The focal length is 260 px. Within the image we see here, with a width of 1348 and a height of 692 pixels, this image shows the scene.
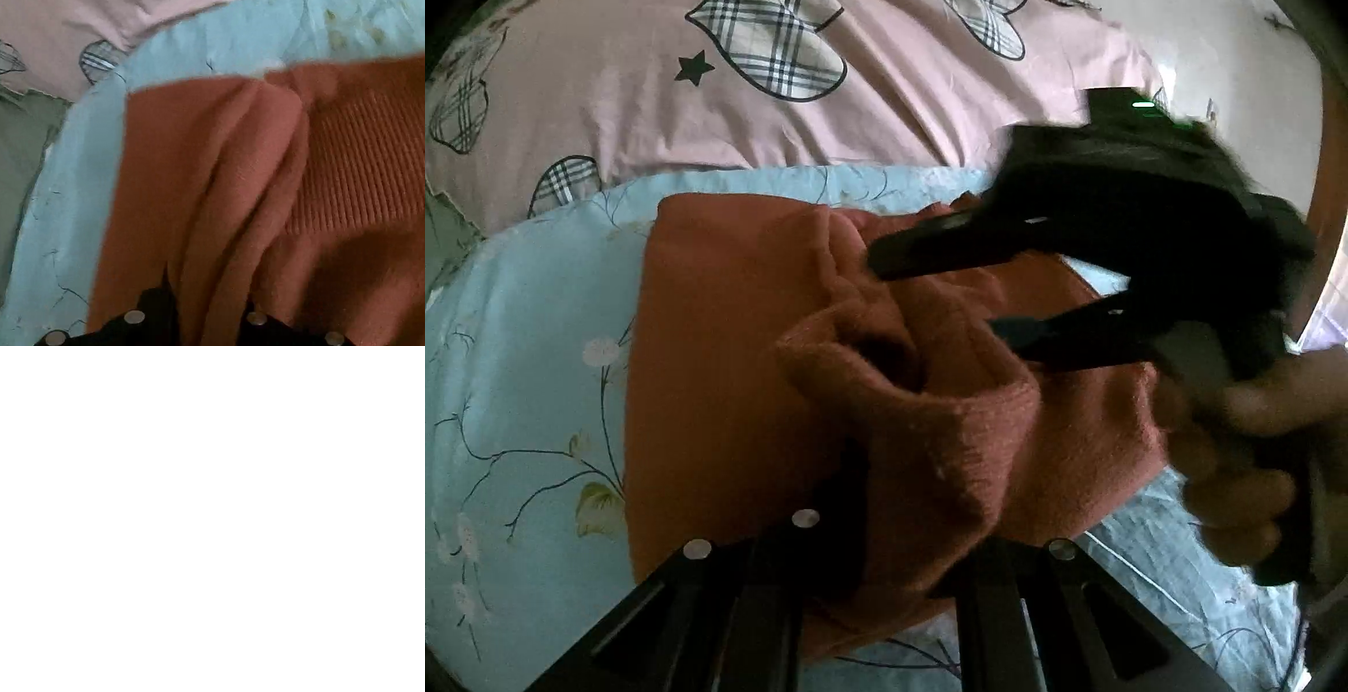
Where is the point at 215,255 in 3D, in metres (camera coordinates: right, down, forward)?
(0.001, 0.030, 0.092)

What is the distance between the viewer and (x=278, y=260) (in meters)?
0.105

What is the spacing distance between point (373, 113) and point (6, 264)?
0.662 meters

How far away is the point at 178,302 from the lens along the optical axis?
0.086m

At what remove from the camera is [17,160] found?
466mm

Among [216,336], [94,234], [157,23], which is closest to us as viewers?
[216,336]

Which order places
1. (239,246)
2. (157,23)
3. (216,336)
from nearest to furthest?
(216,336) → (239,246) → (157,23)

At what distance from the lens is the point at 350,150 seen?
106 mm

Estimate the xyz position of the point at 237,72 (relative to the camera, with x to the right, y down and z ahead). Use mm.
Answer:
(22, -86, 207)

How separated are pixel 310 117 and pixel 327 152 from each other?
23 mm

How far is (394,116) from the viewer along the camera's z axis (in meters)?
0.096

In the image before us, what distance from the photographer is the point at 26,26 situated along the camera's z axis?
311 millimetres

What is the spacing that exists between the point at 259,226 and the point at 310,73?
0.093m

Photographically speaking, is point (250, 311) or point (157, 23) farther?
point (157, 23)

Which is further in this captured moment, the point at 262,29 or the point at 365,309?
the point at 262,29

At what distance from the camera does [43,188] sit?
0.439 metres

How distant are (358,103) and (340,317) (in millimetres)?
98

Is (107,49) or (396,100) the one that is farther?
(107,49)

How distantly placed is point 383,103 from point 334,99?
0.027 meters

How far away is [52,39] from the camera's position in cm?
34.0

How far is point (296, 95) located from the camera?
0.130 m

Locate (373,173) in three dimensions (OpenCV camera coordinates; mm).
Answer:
(70, -2, 97)

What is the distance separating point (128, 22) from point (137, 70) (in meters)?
0.078
